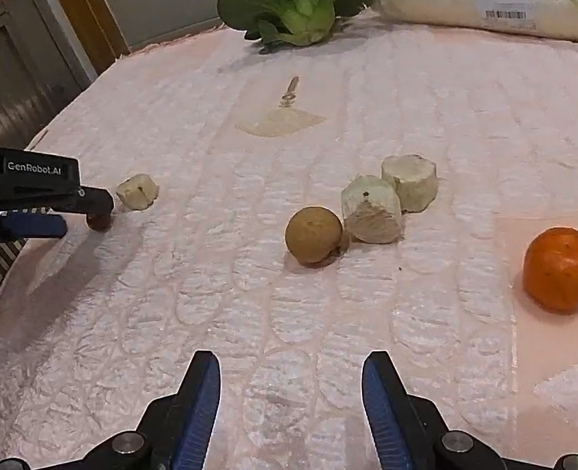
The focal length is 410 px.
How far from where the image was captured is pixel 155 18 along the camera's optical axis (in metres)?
0.77

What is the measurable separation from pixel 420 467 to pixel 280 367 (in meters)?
0.10

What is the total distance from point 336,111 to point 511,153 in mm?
138

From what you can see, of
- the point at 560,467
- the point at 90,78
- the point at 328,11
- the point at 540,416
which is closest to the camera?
the point at 560,467

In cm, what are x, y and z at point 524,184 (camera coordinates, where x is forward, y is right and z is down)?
(20.0, 12.9, -2.9)

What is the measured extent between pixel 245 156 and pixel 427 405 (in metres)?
0.24

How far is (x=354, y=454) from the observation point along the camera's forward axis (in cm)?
13.2

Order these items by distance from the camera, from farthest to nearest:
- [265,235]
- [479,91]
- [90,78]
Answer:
[90,78] > [479,91] > [265,235]

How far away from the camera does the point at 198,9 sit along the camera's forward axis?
0.74 metres

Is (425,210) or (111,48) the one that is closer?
(425,210)

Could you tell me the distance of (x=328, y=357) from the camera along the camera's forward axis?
6.47 inches

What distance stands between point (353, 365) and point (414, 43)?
13.16 inches

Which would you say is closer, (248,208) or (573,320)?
(573,320)

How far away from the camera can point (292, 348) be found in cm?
17.2

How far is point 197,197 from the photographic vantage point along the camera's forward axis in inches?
10.78

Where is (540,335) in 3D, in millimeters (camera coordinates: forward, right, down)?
(141, 102, 39)

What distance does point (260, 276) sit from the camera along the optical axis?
0.21 meters

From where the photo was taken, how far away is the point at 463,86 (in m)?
0.29

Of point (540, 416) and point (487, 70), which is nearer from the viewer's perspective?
point (540, 416)

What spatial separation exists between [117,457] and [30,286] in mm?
250

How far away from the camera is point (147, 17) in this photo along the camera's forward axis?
0.77 metres

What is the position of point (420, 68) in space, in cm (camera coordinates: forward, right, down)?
(32.6, 11.4, -14.6)

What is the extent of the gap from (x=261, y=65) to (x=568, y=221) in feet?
1.15
